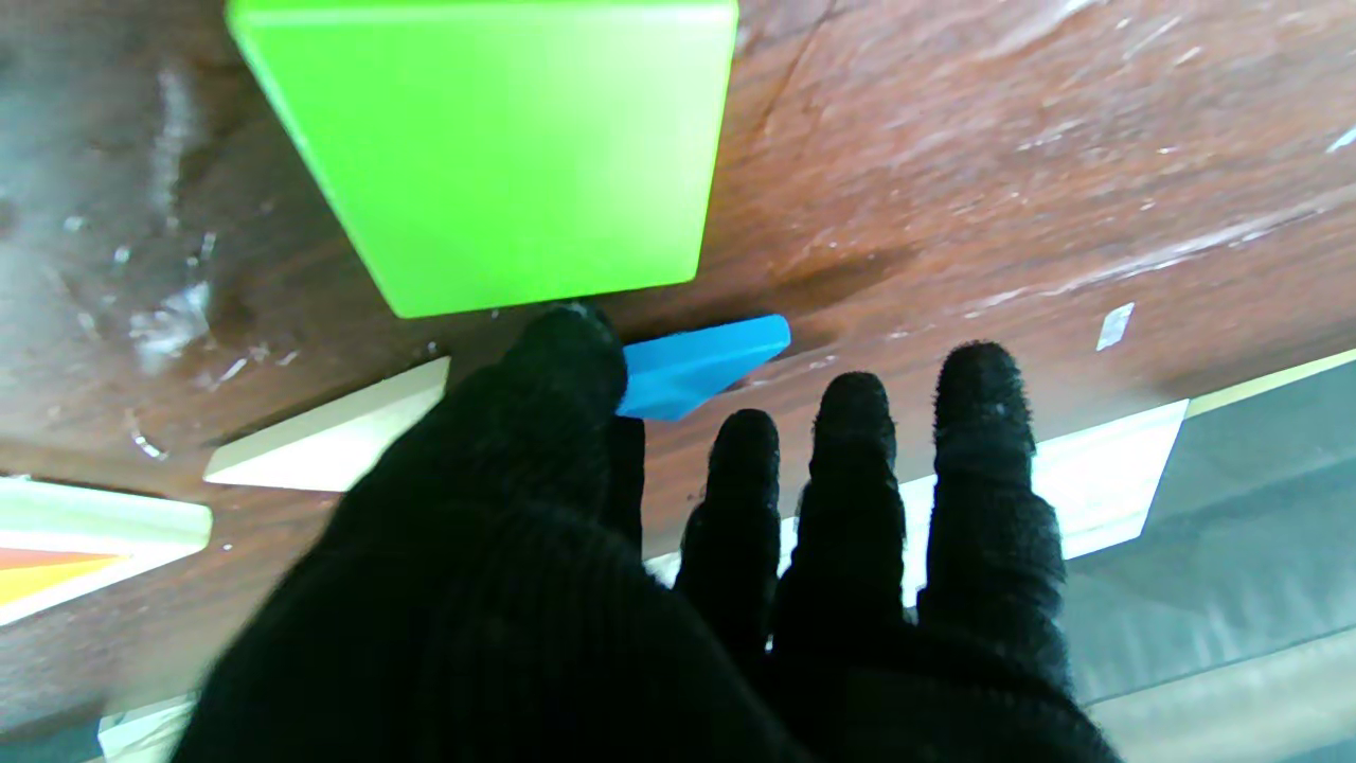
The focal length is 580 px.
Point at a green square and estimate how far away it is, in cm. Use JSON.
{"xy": [501, 123], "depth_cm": 7.2}
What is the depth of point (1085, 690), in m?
0.358
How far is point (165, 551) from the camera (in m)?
0.154
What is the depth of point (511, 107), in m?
0.071
